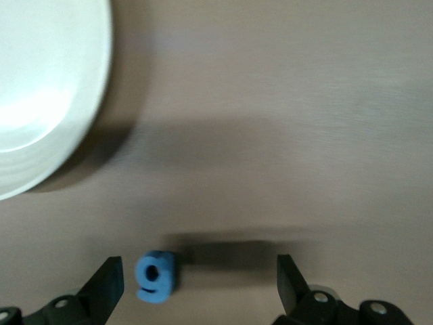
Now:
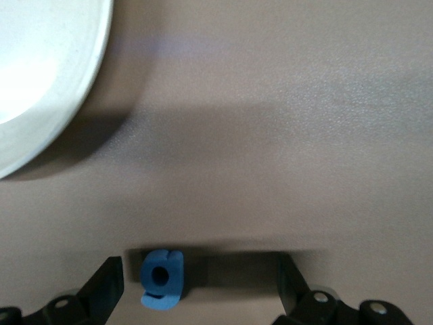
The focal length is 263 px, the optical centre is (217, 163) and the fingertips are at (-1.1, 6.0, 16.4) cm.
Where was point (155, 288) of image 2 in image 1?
[148, 283]
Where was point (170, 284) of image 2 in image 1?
[161, 281]
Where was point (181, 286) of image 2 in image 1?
[171, 282]
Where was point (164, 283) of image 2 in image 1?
[156, 279]
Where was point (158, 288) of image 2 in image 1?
[151, 283]
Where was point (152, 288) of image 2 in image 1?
[146, 283]
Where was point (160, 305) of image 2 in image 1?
[153, 298]
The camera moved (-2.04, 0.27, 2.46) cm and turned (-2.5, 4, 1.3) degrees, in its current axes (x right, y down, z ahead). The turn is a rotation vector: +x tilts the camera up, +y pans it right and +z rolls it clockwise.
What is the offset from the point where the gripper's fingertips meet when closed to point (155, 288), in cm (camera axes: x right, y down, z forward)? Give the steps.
Same point in image 1: (148, 283)
Lens distortion: small
Corrected for the turn = (148, 283) rotated by (2.5, -4, -1.3) degrees = (132, 273)
Disparity in x = 132 - 155 = -23 px
Pixels from centre = 132 - 217 = -85 px
Depth = (focal length * move right - pixels from centre * move ahead) / disparity = (263 * (-2.04) - (-85) * 2.46) / (-23) = (-536.52 - (-209.1)) / (-23) = -327.42 / (-23) = 14.2 cm
Right of the camera = (x - centre x) * depth / focal length = (155 - 217) * 14.2 / 263 = -3.3 cm
Down from the camera = (y - centre y) * depth / focal length = (288 - 163) * 14.2 / 263 = 6.7 cm
From the fingertips = (right, down, depth) - fingertips = (-3.3, 6.7, 14.2) - (-1.1, 6.0, 16.4) = (-2.2, 0.7, -2.2) cm
Between the fingers? maybe
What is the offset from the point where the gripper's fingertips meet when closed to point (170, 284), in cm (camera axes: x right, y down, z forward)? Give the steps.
Same point in image 1: (161, 281)
Lens distortion: small
Corrected for the turn = (161, 281) rotated by (2.5, -4, -1.3) degrees = (145, 271)
Disparity in x = 145 - 170 = -25 px
Pixels from centre = 145 - 217 = -72 px
Depth = (focal length * move right - pixels from centre * move ahead) / disparity = (263 * (-2.04) - (-72) * 2.46) / (-25) = (-536.52 - (-177.12)) / (-25) = -359.4 / (-25) = 14.4 cm
Right of the camera = (x - centre x) * depth / focal length = (170 - 217) * 14.4 / 263 = -2.6 cm
Down from the camera = (y - centre y) * depth / focal length = (284 - 163) * 14.4 / 263 = 6.6 cm
From the fingertips = (right, down, depth) - fingertips = (-2.6, 6.6, 14.4) - (-1.1, 6.0, 16.4) = (-1.5, 0.6, -2.0) cm
Between the fingers? yes
